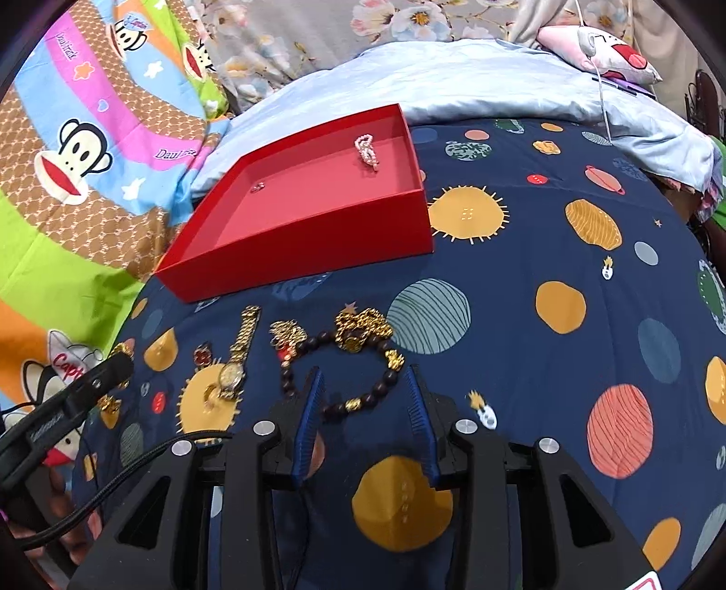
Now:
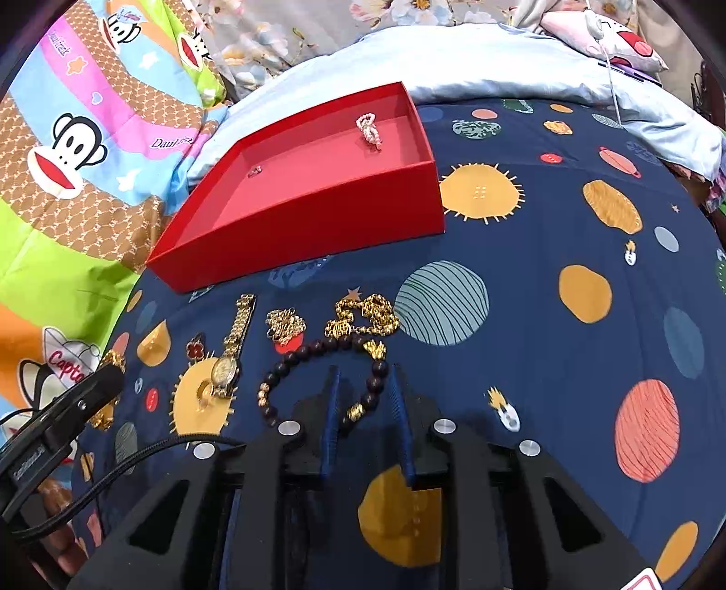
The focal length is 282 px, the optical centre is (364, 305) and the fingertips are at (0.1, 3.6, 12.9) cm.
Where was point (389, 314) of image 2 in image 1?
[382, 326]
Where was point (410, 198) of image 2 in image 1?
[402, 221]
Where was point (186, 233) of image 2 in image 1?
[192, 247]
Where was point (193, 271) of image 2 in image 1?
[200, 283]
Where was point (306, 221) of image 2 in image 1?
[307, 241]
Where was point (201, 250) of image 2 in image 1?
[208, 264]
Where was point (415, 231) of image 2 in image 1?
[407, 251]
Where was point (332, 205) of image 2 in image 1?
[331, 227]
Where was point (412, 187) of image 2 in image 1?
[403, 212]
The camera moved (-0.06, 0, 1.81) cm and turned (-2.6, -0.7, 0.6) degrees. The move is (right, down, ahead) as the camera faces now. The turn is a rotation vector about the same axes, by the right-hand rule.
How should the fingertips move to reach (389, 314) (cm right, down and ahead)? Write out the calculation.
Same point in image 1: (382, 326)
Lens distortion: small
Corrected for the turn = (382, 326) rotated by (2.6, 0.7, -0.6) degrees = (386, 313)
Disparity in x = 386 - 389 = -3 px, too small to triangulate
Depth ≈ 14.8 cm
Right of the camera = (x - centre x) * depth / focal length = (389 - 364) * 14.8 / 282 = 1.3 cm
Down from the camera = (y - centre y) * depth / focal length = (314 - 305) * 14.8 / 282 = 0.5 cm
Offset = (right, down, depth) - fingertips = (1.3, 0.5, 14.8) - (0.1, 3.6, 12.9) = (1.2, -3.1, 1.9) cm
Would the fingertips close on that exact spot? no
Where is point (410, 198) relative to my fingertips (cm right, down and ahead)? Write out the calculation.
Same point in image 1: (402, 221)
Lens distortion: small
Corrected for the turn = (402, 221) rotated by (2.6, 0.7, -0.6) degrees = (405, 206)
Disparity in y = 206 - 198 = 8 px, too small to triangulate
Depth ≈ 14.3 cm
Right of the camera ≈ 2.5 cm
Down from the camera ≈ -5.8 cm
Offset = (right, down, depth) - fingertips = (2.5, -5.8, 14.3) - (0.1, 3.6, 12.9) = (2.4, -9.4, 1.4) cm
Would the fingertips close on that exact spot? no
